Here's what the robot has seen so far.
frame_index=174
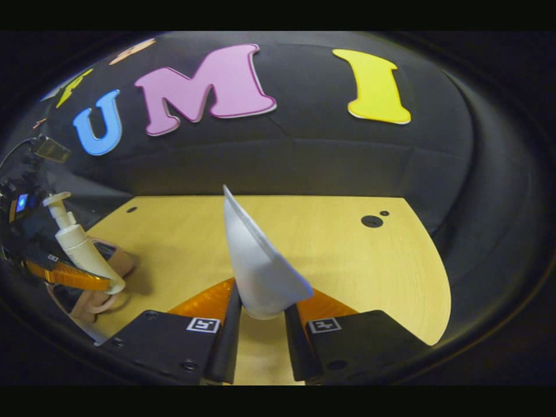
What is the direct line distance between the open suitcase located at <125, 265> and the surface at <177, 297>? 16.0 cm
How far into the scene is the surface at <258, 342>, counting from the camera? 15.5 cm
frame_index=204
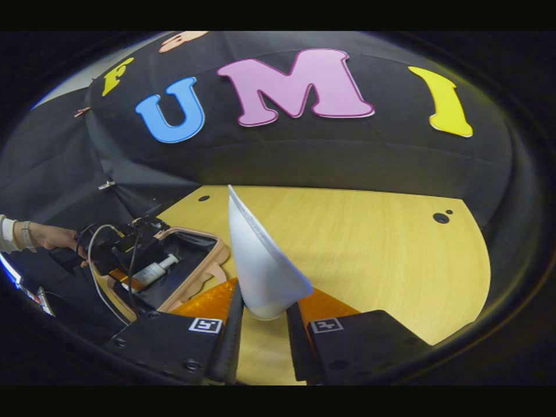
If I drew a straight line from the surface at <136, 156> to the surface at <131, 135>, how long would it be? 12.3 cm
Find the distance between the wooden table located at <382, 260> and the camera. 31.2 cm
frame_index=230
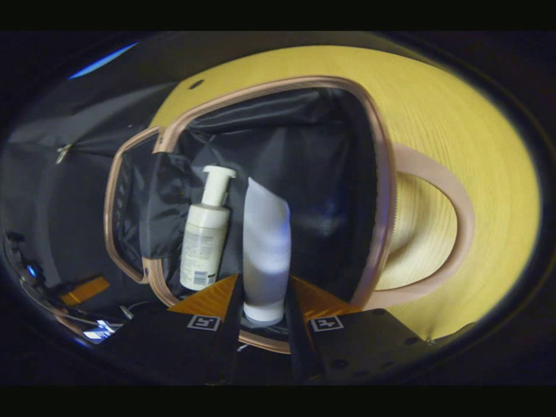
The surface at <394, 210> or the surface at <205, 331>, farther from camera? the surface at <394, 210>
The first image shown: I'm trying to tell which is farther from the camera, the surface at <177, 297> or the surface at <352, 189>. the surface at <352, 189>
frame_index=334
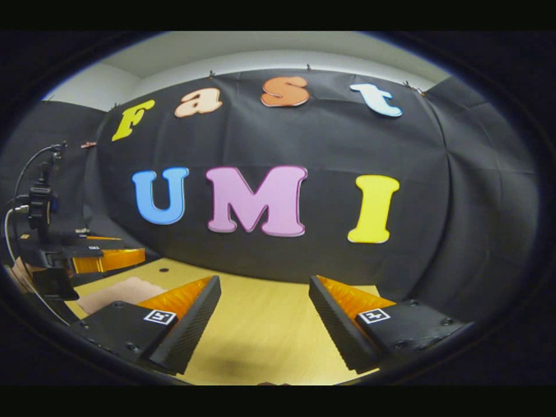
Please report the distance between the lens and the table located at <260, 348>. 32.7 cm
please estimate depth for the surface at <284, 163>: 59.6 cm
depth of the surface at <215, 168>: 63.3 cm
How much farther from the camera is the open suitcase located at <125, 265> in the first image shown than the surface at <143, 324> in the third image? 19.9 cm
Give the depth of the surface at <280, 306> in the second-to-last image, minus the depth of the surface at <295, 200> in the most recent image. -50.2 cm
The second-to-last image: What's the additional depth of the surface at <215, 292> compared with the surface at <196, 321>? 4.2 cm
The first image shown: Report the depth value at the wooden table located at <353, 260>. 28.1 cm
